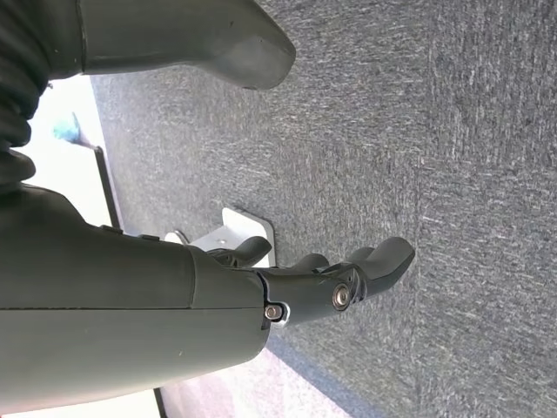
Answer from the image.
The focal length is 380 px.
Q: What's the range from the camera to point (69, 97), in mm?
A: 3029
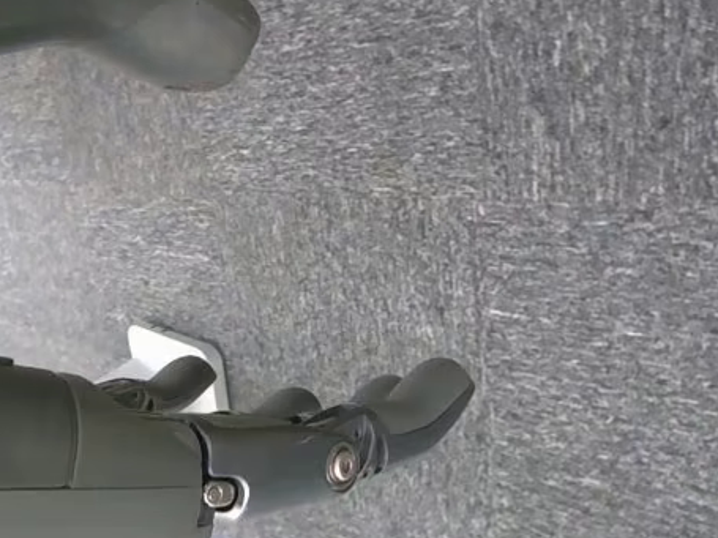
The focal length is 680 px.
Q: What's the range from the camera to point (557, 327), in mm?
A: 712
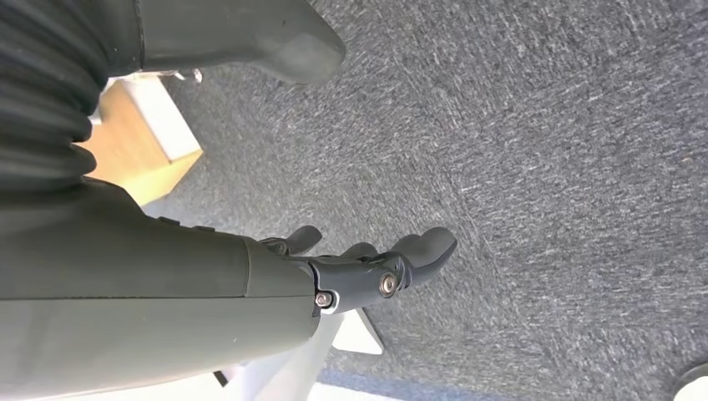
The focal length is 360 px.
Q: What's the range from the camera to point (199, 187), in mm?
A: 1534
